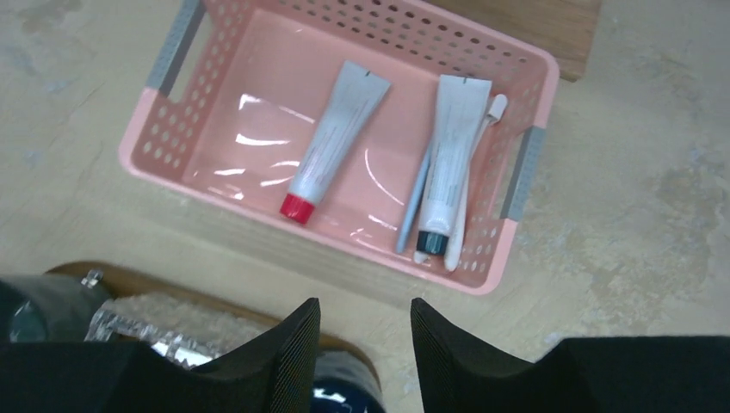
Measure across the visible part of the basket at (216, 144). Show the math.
Physical span ≈ 29.8 cm
Edge pixels: (162, 50), (532, 178)
Span in pixels = √((532 - 162)² + (178 - 50)²) = 392 px
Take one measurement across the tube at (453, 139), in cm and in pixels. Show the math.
Physical span ≈ 17.1 cm
Edge pixels: (430, 253), (466, 78)
Span in pixels = √((466 - 430)² + (253 - 78)²) = 179 px
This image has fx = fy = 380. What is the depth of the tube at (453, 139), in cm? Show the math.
Distance from the camera = focal length × physical span / span in pixels = 380 × 17.1 / 179 = 36.3 cm
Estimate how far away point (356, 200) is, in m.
0.359
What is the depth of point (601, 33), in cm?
40.8
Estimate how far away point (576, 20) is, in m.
0.392
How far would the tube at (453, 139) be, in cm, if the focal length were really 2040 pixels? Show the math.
Distance from the camera = focal length × physical span / span in pixels = 2040 × 17.1 / 179 = 194.9 cm
